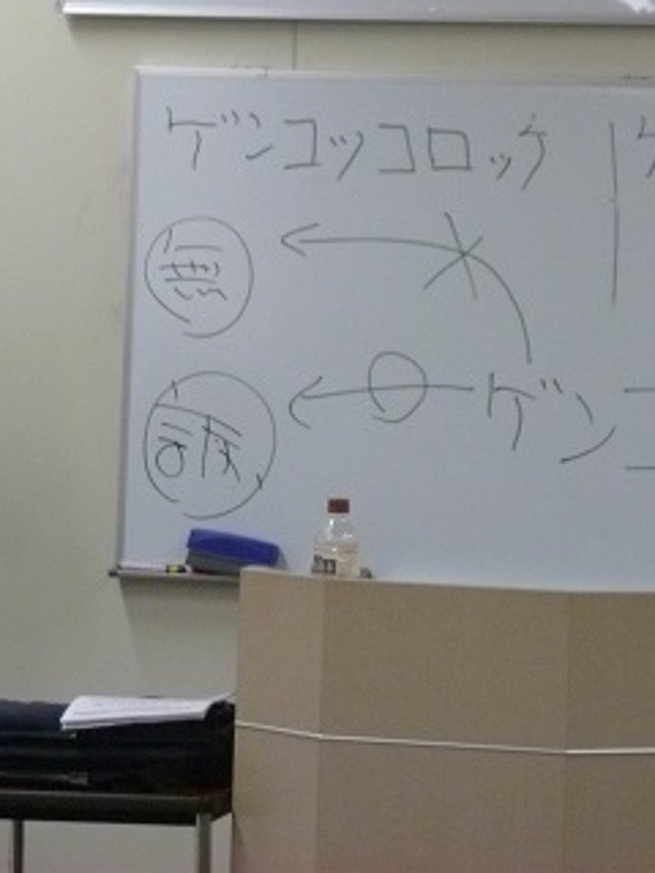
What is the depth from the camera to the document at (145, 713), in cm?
564.0
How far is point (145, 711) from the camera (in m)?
5.630
